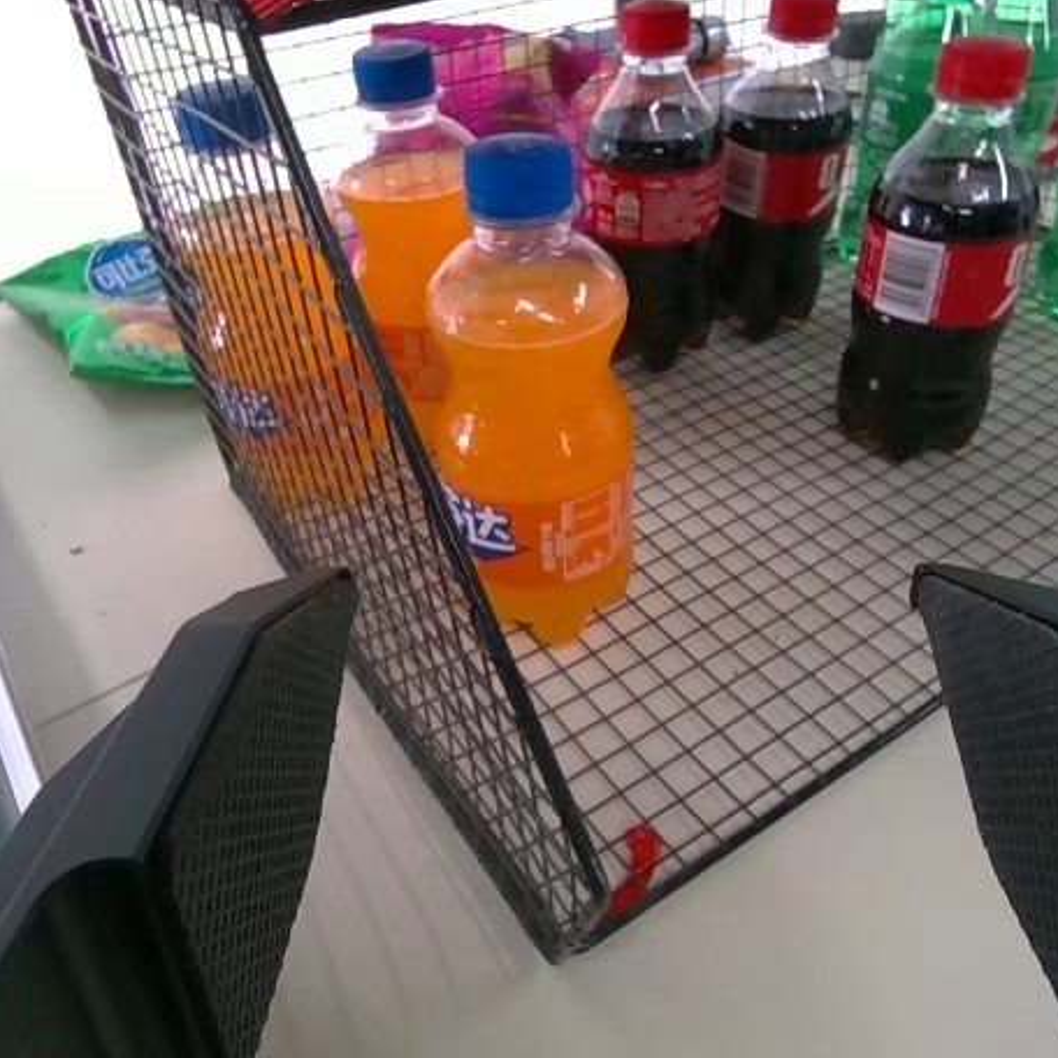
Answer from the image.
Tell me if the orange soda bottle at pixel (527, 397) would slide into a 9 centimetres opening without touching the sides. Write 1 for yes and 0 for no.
1
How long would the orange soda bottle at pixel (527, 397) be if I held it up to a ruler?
15 centimetres
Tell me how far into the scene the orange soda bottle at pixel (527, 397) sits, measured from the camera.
25 centimetres
